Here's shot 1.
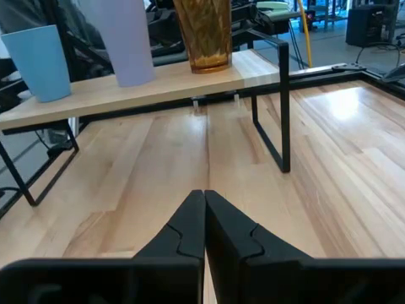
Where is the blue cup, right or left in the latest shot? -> left
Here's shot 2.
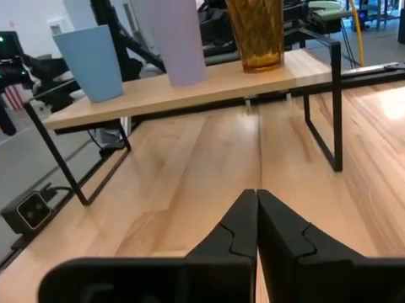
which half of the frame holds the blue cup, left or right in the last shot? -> left
